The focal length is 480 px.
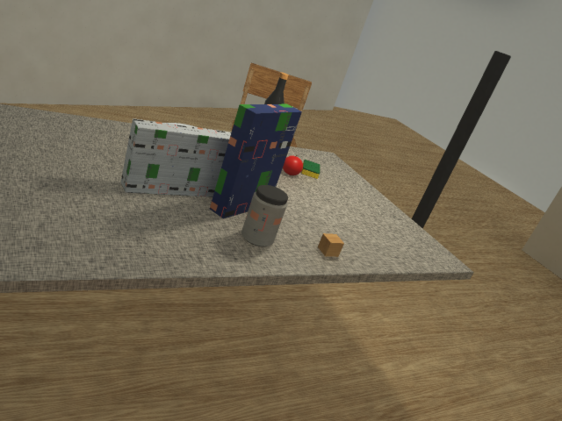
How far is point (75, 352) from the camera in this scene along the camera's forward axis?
173.5 centimetres

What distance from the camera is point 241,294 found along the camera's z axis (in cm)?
234.8

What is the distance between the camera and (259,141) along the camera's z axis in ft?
4.04

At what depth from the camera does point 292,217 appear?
1.43 metres

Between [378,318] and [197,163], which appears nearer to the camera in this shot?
[197,163]

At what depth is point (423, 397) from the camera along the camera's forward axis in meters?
2.10

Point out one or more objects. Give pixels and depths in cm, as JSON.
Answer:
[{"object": "box", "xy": [254, 155], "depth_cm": 124.6}, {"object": "sponge", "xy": [311, 168], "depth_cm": 177.9}, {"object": "block", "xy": [330, 245], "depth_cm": 126.5}]

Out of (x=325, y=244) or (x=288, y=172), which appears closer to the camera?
(x=325, y=244)

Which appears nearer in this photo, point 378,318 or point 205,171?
point 205,171

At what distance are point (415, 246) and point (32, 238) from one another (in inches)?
42.67

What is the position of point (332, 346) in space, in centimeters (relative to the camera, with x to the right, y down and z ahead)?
(23.7, 62.6, 221.9)

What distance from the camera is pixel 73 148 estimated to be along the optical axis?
1.37 metres

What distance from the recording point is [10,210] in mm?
1023

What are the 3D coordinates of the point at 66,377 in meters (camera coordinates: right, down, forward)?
(-0.728, 0.567, 1.630)

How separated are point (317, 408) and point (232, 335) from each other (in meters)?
0.47

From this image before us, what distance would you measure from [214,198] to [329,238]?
0.33 m

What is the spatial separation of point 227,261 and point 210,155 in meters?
0.34

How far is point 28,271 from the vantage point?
0.88m
